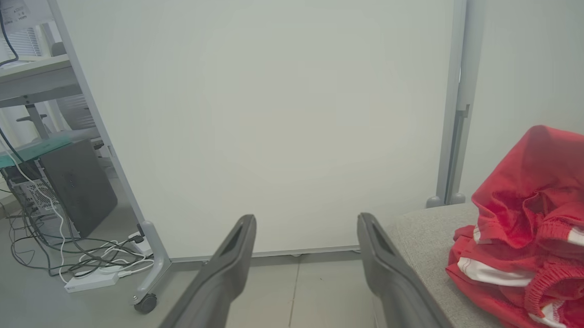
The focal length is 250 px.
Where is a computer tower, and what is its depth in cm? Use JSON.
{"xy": [84, 201], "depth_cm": 138.8}
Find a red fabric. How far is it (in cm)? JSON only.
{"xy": [554, 192], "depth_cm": 23.7}
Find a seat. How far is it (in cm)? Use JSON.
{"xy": [420, 231], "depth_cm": 43.4}
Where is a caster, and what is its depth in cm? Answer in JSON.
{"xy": [146, 305], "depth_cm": 79.1}
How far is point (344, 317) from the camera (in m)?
0.70
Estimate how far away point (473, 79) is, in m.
0.62
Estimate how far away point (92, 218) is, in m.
1.43
